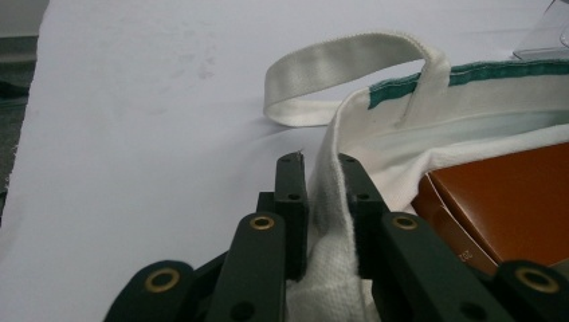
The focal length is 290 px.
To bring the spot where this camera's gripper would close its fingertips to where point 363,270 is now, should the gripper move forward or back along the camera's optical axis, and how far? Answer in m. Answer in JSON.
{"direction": "back", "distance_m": 0.036}

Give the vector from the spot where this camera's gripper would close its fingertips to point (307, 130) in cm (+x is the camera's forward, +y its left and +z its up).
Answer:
(10.1, -0.7, 3.0)

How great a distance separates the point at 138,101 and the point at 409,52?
18.2 cm

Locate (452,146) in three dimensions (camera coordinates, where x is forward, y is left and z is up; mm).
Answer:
(174, -101, 9)

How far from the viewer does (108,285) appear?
0.429 ft

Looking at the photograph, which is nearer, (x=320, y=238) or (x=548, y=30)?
(x=320, y=238)

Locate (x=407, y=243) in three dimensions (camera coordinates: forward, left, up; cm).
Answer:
(6.3, -2.7, -1.8)

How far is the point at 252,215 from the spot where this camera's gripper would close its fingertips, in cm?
4.2

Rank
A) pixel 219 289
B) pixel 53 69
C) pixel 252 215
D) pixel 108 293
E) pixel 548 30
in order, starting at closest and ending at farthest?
pixel 219 289
pixel 252 215
pixel 108 293
pixel 53 69
pixel 548 30

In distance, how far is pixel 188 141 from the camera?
0.193 metres

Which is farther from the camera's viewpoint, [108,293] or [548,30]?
[548,30]

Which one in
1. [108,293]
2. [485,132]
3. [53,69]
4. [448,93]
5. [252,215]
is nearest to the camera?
[252,215]

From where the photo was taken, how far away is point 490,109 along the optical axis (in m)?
0.177

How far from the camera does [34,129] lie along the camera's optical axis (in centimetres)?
18.2

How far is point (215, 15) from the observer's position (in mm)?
313

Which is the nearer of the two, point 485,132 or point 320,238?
point 320,238

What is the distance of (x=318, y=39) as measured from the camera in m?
0.310

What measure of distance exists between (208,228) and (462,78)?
6.06 inches

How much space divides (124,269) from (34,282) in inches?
1.41

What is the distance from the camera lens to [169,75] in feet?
0.769

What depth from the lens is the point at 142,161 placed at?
0.177 m

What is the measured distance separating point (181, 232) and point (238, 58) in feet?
0.569

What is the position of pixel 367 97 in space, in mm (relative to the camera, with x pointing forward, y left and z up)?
(133, -38, 29)

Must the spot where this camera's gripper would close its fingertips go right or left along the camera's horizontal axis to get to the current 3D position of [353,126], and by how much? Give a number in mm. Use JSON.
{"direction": "right", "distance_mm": 26}

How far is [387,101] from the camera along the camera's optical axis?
0.142 m

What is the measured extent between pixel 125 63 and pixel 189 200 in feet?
0.484

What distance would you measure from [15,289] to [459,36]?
466mm
